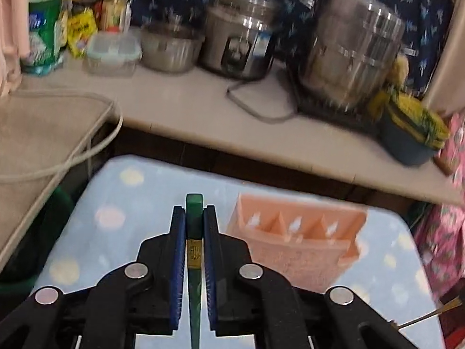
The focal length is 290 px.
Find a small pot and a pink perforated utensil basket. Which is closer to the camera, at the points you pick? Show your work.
Small pot: at (170, 47), depth ≈ 76.5 cm
Pink perforated utensil basket: at (307, 242), depth ≈ 28.9 cm
Comparison: 28.9 < 76.5
Answer: pink perforated utensil basket
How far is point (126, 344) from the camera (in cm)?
4.8
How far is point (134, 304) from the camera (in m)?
0.065
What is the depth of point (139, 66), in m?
0.818
